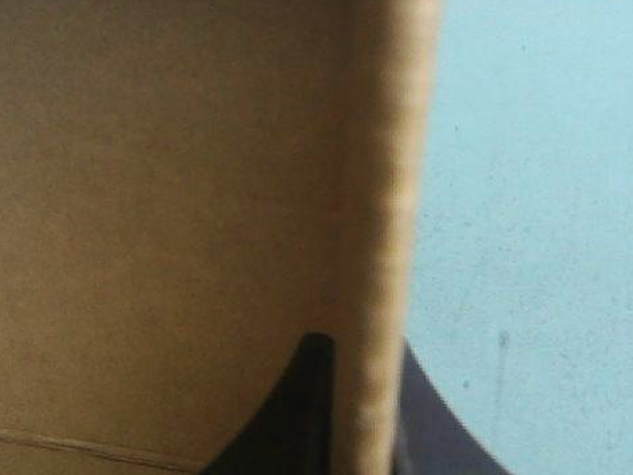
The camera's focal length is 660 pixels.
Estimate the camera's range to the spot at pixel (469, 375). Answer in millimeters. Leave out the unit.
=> 402
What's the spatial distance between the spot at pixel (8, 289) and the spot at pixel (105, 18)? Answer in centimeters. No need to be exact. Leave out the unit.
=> 8
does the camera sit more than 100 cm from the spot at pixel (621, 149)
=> No.
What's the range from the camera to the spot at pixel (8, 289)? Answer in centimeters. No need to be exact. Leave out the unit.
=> 18
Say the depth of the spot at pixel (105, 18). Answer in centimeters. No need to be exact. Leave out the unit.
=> 15
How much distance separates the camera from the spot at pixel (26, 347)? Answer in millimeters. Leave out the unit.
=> 184
